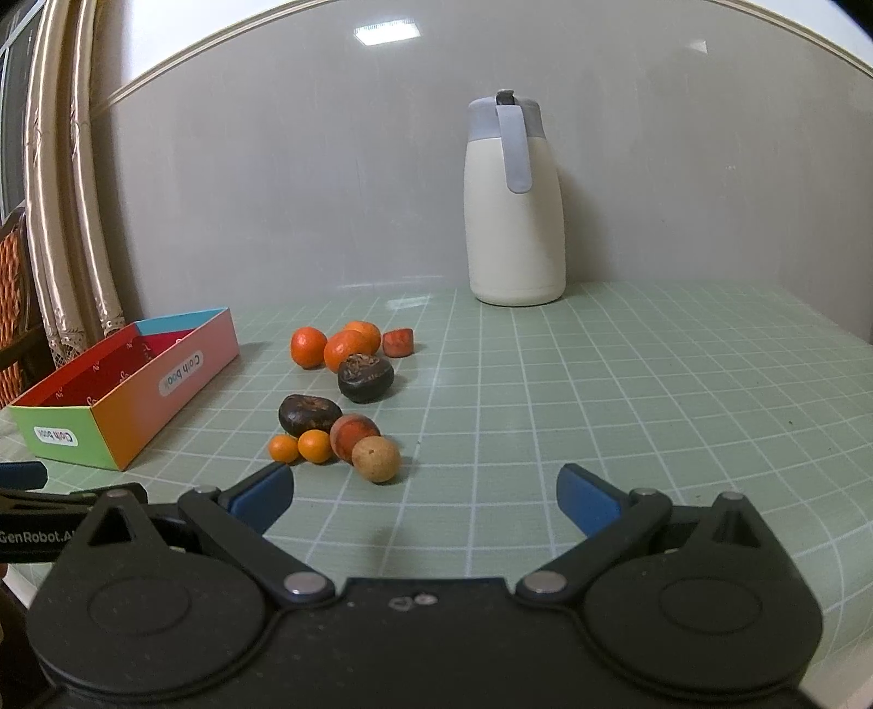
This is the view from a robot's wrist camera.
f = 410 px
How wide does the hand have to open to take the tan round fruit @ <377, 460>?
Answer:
~27 millimetres
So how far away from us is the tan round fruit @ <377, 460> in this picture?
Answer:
~211 millimetres
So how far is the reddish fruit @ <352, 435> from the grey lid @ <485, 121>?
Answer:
~394 millimetres
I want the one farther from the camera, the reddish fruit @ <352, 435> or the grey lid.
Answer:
The grey lid
